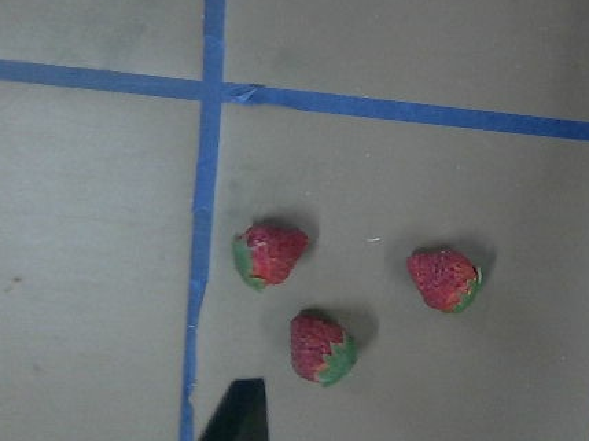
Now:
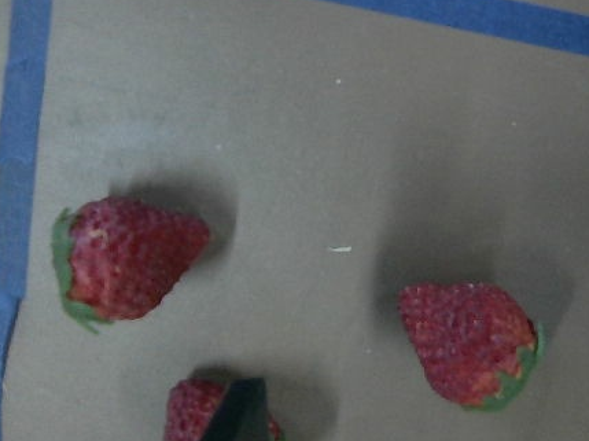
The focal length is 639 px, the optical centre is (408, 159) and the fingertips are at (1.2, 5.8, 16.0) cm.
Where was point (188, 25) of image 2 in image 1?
[289, 135]
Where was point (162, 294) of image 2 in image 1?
[290, 270]
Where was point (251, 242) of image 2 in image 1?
[328, 240]
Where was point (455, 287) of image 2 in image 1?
[435, 254]
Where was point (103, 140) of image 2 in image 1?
[248, 195]
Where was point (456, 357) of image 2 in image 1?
[437, 287]
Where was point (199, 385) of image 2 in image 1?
[306, 317]
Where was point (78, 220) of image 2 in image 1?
[249, 238]
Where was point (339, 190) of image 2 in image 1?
[371, 209]
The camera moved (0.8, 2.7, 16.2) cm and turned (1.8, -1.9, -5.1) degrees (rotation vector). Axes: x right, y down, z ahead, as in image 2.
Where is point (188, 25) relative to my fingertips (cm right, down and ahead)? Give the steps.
Match in image 1: (289, 135)
Lens distortion: small
With the camera's turn undone = (289, 135) rotated by (-1.8, 1.9, 5.1) degrees = (313, 146)
Parallax in x = 313 − 188 = 125 px
Pixels from centre = 313 − 408 = -95 px
Depth = (focal length × move right − pixels from centre × move ahead) ÷ parallax = (639 × 0.8 − (-95) × 16.2) ÷ 125 = (511.2 − (-1539)) ÷ 125 = 2050.2 ÷ 125 = 16.4 cm
Right of the camera = (x − centre x) × depth ÷ focal length = (188 − 408) × 16.4 ÷ 639 = -5.6 cm
Down from the camera = (y − centre y) × depth ÷ focal length = (25 − 159) × 16.4 ÷ 639 = -3.4 cm
Offset = (right, down, depth) − fingertips = (-5.6, -3.4, 16.4) − (1.2, 5.8, 16.0) = (-6.8, -9.2, 0.4) cm
Between the fingers? no
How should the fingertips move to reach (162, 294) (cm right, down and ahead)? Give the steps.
Match in image 1: (290, 270)
Lens distortion: small
With the camera's turn undone = (290, 270) rotated by (-1.8, 1.9, 5.1) degrees = (301, 280)
Parallax in x = 301 − 162 = 139 px
Pixels from centre = 301 − 408 = -107 px
Depth = (focal length × move right − pixels from centre × move ahead) ÷ parallax = (639 × 0.8 − (-107) × 16.2) ÷ 139 = (511.2 − (-1733.4)) ÷ 139 = 2244.6 ÷ 139 = 16.1 cm
Right of the camera = (x − centre x) × depth ÷ focal length = (162 − 408) × 16.1 ÷ 639 = -6.2 cm
Down from the camera = (y − centre y) × depth ÷ focal length = (294 − 159) × 16.1 ÷ 639 = 3.4 cm
Offset = (right, down, depth) − fingertips = (-6.2, 3.4, 16.1) − (1.2, 5.8, 16.0) = (-7.4, -2.4, 0.1) cm
Between the fingers? no
